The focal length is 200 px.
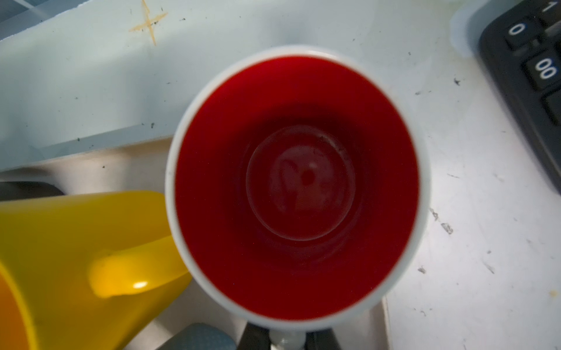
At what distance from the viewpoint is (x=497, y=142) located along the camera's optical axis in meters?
0.13

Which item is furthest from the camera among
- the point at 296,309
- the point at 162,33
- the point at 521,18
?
the point at 162,33

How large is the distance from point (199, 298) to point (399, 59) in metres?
0.22

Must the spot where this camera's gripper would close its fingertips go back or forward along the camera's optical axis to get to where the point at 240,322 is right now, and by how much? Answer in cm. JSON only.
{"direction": "forward", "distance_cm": 6.0}

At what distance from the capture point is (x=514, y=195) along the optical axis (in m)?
0.13

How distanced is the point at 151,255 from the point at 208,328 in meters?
0.12

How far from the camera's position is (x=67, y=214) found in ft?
0.27

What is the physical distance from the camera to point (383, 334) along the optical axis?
0.466ft

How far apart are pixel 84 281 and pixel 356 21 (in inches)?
7.73

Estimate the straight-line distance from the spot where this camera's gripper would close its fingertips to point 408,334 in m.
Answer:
0.11

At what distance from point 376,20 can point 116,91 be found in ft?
0.68

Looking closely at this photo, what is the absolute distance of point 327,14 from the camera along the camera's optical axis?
0.459ft

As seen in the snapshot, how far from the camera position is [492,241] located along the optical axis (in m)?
0.13

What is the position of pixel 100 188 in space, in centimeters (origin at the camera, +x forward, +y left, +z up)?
(16.3, 15.2, -0.5)

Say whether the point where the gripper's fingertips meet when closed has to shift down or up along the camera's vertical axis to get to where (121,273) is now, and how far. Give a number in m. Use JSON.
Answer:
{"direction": "up", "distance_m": 0.020}

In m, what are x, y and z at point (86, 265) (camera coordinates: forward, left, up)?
(0.073, 0.074, -0.029)

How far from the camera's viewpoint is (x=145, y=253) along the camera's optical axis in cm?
7.1

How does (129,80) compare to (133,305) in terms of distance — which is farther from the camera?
(129,80)

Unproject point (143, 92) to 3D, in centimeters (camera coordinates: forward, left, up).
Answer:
(15.9, 11.4, 6.9)

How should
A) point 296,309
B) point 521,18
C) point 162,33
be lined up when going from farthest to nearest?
1. point 162,33
2. point 521,18
3. point 296,309

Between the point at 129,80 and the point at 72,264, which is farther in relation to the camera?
the point at 129,80

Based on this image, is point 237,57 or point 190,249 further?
point 237,57

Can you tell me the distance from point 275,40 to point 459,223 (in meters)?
0.18

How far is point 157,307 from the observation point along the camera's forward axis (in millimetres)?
105

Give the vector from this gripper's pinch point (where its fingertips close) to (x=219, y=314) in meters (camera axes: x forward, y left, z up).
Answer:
(0.062, 0.051, -0.047)

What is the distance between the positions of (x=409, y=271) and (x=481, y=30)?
0.16 meters

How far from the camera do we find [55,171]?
0.17 meters
